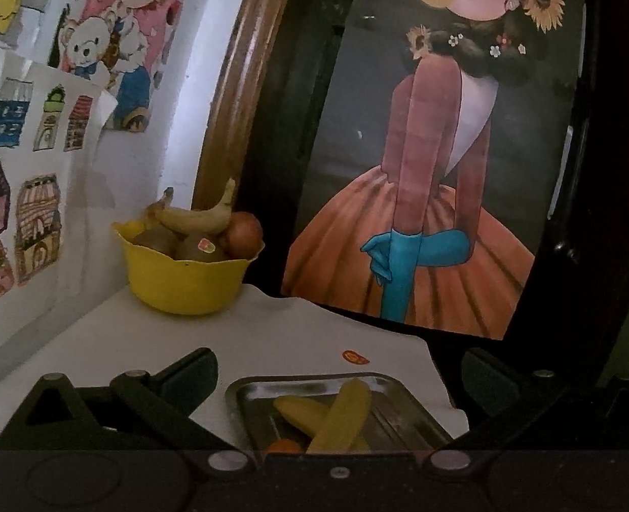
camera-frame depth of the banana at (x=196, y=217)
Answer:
0.496 meters.
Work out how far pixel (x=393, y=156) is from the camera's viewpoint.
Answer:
0.807 meters.
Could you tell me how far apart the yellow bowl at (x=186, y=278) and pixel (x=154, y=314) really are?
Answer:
0.088 meters.
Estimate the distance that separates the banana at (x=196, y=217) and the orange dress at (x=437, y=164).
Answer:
0.556 meters.
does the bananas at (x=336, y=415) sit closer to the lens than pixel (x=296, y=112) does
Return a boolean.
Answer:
True
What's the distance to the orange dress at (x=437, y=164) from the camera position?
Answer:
0.807 meters.
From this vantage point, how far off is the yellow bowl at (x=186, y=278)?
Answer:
0.454 meters.
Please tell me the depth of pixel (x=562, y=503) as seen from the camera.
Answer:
0.039 meters.
